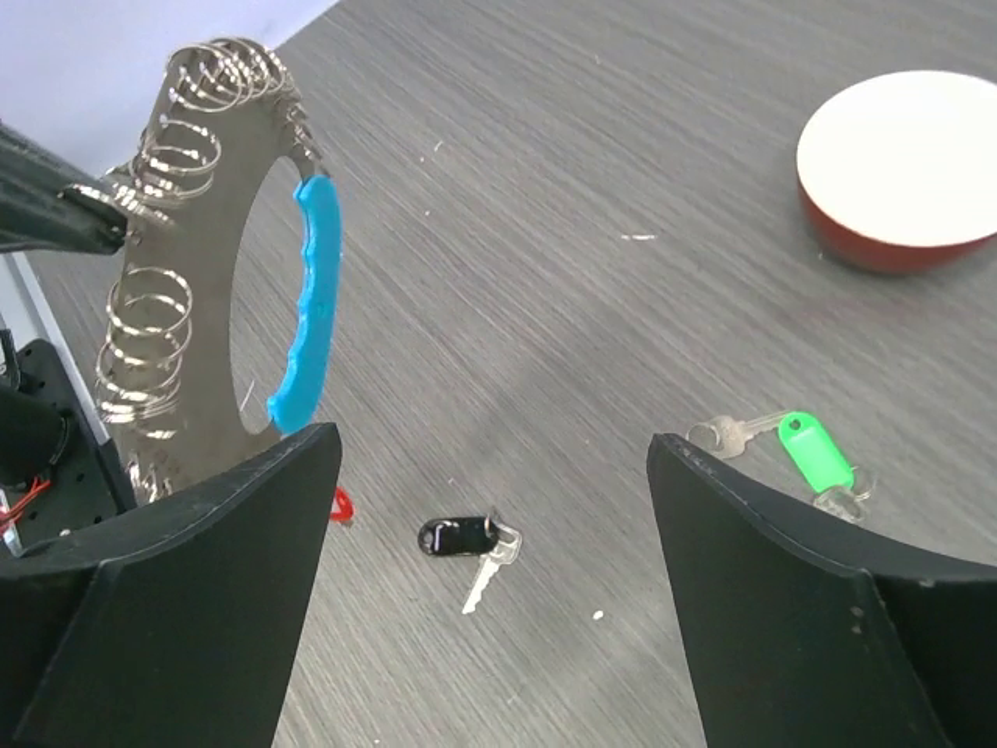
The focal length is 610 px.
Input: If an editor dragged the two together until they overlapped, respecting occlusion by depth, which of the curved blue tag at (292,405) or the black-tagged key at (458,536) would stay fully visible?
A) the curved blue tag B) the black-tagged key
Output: A
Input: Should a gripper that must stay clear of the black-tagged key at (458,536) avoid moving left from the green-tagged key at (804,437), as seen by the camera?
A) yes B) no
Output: A
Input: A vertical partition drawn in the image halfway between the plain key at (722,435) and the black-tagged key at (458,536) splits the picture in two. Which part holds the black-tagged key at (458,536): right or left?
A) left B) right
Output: A
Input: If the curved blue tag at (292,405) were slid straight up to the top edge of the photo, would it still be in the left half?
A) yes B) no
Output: A
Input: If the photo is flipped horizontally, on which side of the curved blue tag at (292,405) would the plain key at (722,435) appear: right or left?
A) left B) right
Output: A
